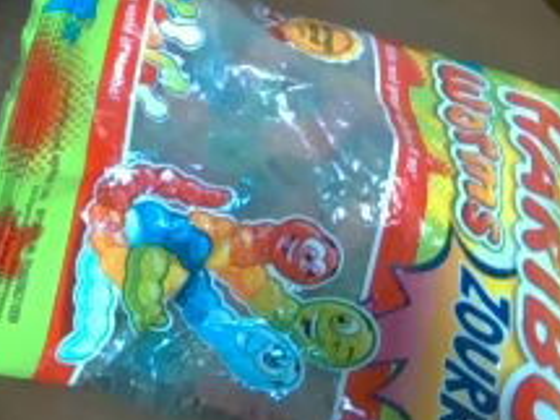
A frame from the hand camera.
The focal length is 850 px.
- 3D dist point (x=9, y=275) to point (x=490, y=87): 6 inches
- point (x=490, y=87) camera depth: 10 inches
- range delta point (x=394, y=71) minus point (x=217, y=408): 2 inches
- closer to camera (point (x=363, y=306) vs point (x=9, y=275)): point (x=9, y=275)
- point (x=337, y=63) observed depth: 9 inches
- point (x=428, y=134) depth: 9 inches
